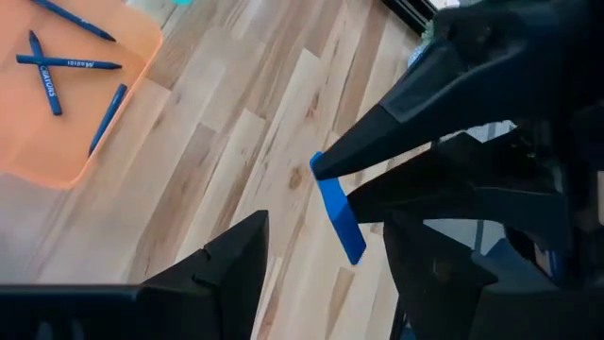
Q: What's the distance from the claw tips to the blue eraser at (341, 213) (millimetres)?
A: 7 millimetres
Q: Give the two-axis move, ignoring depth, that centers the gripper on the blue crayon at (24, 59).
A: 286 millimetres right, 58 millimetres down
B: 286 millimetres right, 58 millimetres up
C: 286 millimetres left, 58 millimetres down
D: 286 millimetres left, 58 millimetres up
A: D
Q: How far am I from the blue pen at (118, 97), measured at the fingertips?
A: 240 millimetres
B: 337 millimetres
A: B
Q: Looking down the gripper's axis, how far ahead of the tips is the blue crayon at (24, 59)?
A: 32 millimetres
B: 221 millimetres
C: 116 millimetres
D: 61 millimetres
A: B
